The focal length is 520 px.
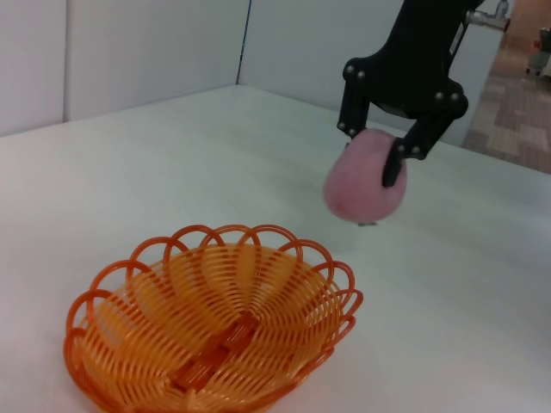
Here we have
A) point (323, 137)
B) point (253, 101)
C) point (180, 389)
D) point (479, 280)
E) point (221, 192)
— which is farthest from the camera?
point (253, 101)

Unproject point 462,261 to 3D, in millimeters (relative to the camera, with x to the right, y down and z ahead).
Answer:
(159, 44, 435)

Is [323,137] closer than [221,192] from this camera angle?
No

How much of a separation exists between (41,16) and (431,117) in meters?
0.364

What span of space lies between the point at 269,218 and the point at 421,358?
17.7 cm

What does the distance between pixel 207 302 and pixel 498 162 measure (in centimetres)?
55.7

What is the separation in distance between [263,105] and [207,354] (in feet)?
1.787

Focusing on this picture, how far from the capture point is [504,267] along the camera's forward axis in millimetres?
440

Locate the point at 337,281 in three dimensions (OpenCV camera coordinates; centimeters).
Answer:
(4.8, 5.1, 36.7)

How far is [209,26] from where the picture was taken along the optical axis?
724mm

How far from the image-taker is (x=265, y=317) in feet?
1.017

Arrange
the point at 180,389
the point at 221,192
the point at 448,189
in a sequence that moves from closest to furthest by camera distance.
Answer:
the point at 180,389, the point at 221,192, the point at 448,189

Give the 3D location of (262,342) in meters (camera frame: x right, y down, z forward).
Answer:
(-0.004, 0.074, 0.291)

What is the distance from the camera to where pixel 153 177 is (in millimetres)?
472

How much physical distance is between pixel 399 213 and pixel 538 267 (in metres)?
0.125

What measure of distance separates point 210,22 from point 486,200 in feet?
1.403

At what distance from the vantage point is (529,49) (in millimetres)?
4934

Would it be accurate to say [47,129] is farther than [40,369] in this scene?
Yes

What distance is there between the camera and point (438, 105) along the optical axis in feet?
1.056

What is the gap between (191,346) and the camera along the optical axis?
278 mm

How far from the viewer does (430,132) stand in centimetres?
33.1

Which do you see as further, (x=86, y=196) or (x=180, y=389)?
(x=86, y=196)

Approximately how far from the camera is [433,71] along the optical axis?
31.9 cm
